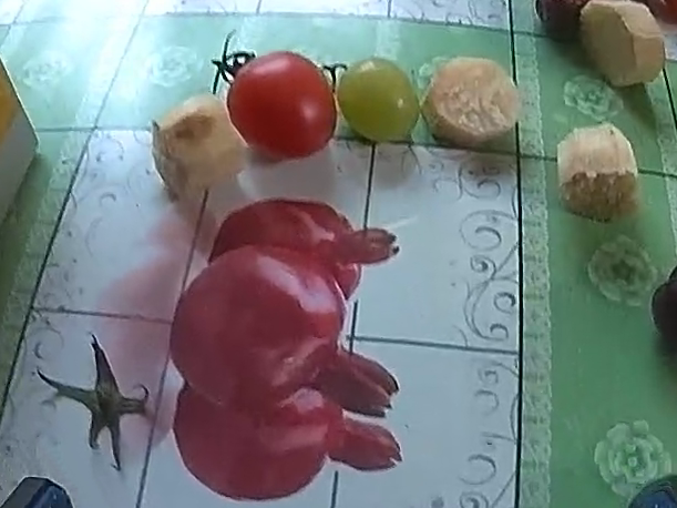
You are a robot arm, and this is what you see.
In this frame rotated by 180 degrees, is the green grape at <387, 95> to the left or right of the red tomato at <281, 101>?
left
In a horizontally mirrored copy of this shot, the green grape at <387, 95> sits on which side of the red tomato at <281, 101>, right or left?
left
